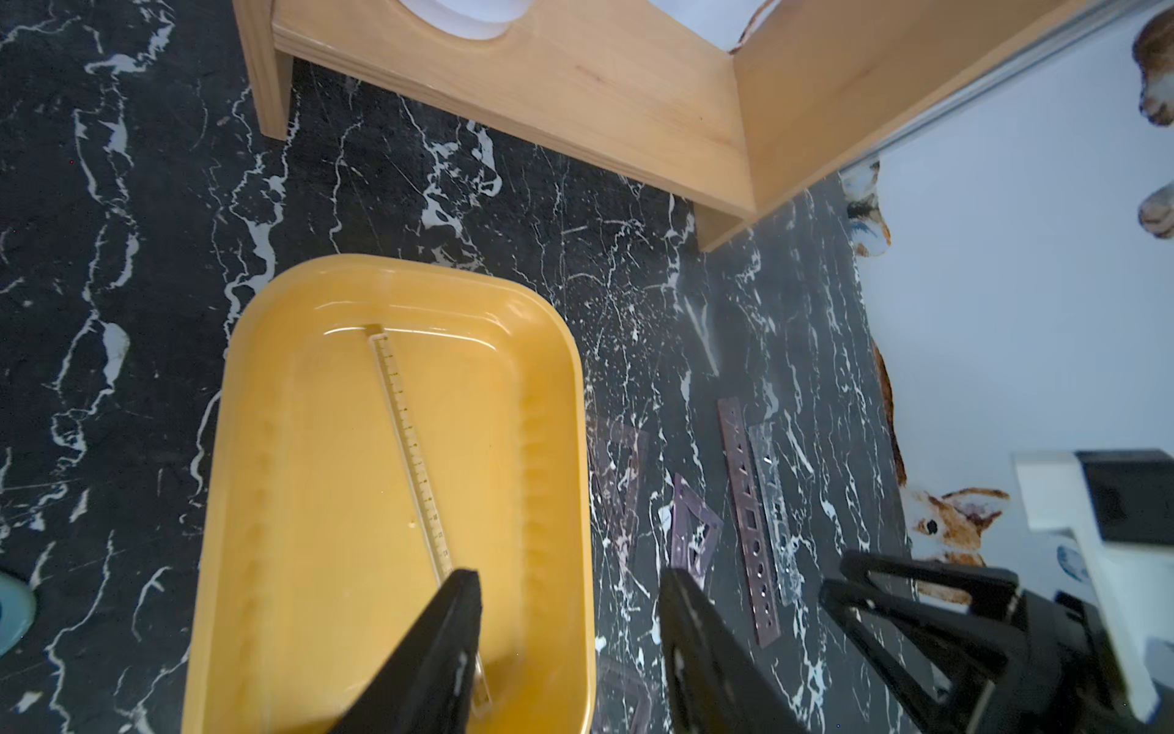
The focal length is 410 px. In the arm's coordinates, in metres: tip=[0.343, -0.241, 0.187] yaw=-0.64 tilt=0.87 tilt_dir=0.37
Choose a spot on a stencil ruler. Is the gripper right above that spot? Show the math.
Stencil ruler: at (748, 518)
Going straight down, the gripper lands at: (413, 517)
Offset right in the image ≈ 0.302 m
Offset up in the image ≈ -0.020 m
Image right, in the arm's axes = (cos(yaw), sin(yaw)) = (cos(-0.64), sin(-0.64)) = (0.802, -0.597)
Image up, in the arm's axes = (-sin(yaw), cos(yaw)) = (0.597, 0.802)
Move = offset right × image right + offset up × image up = 0.302 × (0.802, -0.597) + (-0.020) × (0.597, 0.802) = (0.230, -0.196) m
Target = tip + move = (0.343, -0.241) + (0.230, -0.196) = (0.573, -0.437) m
Distance to move = √(0.230² + (-0.196)²) = 0.302 m
Lined up (within 0.02 m)? 0.302 ≥ 0.02, so no
